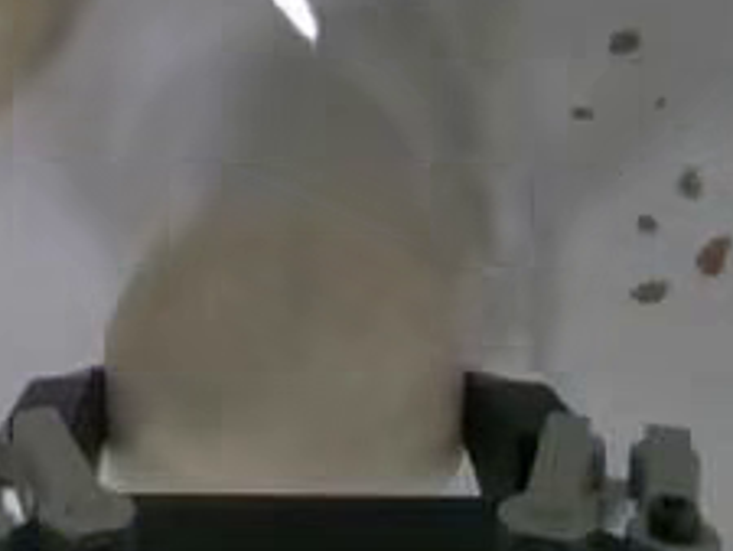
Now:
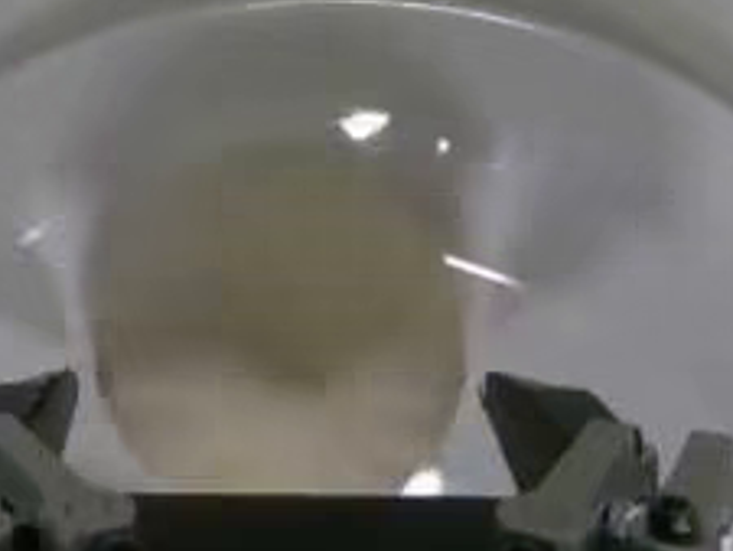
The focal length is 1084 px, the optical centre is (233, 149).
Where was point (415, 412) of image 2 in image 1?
[2, 114]
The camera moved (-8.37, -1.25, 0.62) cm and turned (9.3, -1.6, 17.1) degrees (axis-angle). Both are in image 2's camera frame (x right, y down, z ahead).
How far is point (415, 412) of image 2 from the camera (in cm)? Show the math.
In image 1: (2, 114)
Lens distortion: small
With the camera's turn undone = (2, 114) rotated by (-9.3, 1.6, -17.1) degrees = (56, 354)
Disparity in x = 56 - 415 = -359 px
Pixels from centre = 56 - 233 = -177 px
Depth = (focal length · move right - pixels from centre · move ahead) / disparity = (1084 · (-8.37) - (-177) · 0.62) / (-359) = (-9073.08 - (-109.74)) / (-359) = -8963.34 / (-359) = 25.0 cm
